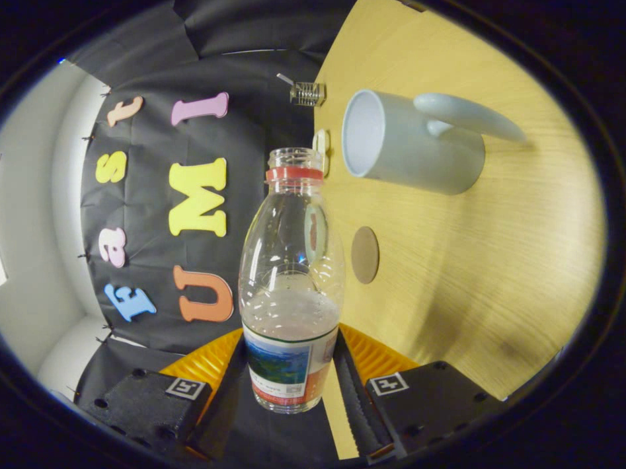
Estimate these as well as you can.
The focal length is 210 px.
Between the spot at (226, 185) and the round brown coaster at pixel (365, 255), the one more in the foreground is the round brown coaster at pixel (365, 255).
From the viewpoint of this photo, the black booth wall at pixel (155, 129) is 68 cm away.
From the camera, the spot at (262, 137) is more distant than the spot at (467, 267) by 64 cm.
From the spot at (416, 231) to the round brown coaster at pixel (365, 255) it is 14 cm.
